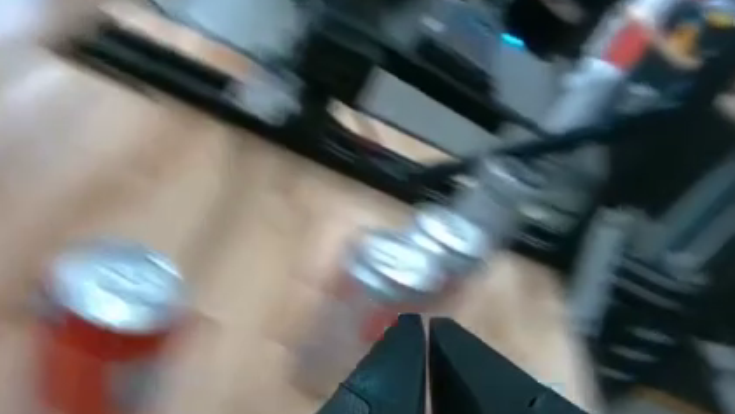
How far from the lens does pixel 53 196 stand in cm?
44.2

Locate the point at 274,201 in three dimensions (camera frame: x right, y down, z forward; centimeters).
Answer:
(-9.1, -0.4, 56.2)

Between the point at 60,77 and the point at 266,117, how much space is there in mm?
206

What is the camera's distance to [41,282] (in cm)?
37.7

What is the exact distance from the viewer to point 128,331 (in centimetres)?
23.7

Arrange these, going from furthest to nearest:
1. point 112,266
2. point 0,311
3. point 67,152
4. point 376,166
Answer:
1. point 376,166
2. point 67,152
3. point 0,311
4. point 112,266

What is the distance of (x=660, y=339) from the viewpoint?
2.514ft

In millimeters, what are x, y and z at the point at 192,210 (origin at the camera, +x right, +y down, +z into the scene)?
(-154, 4, 501)

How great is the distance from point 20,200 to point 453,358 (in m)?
0.44

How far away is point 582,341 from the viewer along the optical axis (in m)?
0.61

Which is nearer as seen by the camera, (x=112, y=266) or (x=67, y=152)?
(x=112, y=266)

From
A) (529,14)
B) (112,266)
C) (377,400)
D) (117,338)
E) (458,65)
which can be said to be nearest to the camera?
(377,400)

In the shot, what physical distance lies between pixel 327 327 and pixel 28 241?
8.70 inches

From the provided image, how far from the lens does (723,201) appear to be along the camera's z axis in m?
2.20

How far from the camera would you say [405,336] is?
0.09 metres

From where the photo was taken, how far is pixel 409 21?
1003mm

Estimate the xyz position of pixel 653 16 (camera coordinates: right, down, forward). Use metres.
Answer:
(1.364, -0.904, 2.713)

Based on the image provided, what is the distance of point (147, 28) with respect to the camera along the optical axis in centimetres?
68.7

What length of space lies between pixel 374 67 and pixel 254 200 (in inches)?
7.41

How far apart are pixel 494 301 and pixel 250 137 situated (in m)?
0.32

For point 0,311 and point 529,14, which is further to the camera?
point 0,311

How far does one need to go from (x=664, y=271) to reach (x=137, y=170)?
2.386 ft

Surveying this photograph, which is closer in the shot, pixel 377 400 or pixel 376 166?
pixel 377 400
